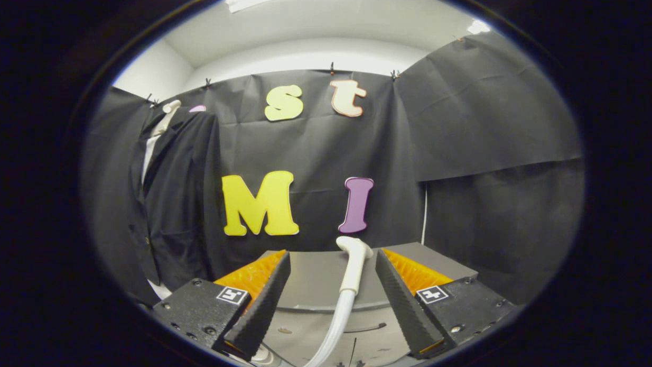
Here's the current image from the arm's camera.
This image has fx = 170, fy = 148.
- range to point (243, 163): 0.71 metres
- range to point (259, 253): 0.68 metres
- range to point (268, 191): 0.70 metres
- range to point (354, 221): 0.80 metres
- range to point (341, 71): 0.80 metres
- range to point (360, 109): 0.79 metres
